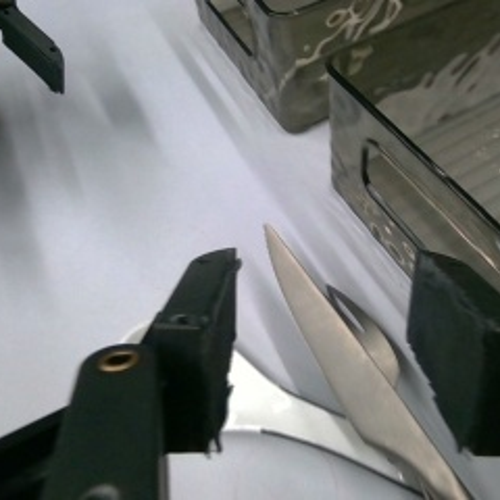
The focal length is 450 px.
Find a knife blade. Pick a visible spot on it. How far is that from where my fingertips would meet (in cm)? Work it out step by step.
Where the fingertips would meet: at (314, 276), depth ≈ 11.2 cm
Knife blade: at (382, 419), depth ≈ 16.2 cm
Forward = object depth − fingertip depth = 16.2 − 11.2 = 5.0 cm
Right of the fingertips ≈ 2.8 cm
Down from the fingertips ≈ 5.4 cm
Straight-line distance = √(forward² + right² + down²) = √(5.0² + 2.8² + 5.4²) = 7.9 cm
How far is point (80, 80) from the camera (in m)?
0.324
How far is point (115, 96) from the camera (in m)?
0.309
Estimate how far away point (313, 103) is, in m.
0.256
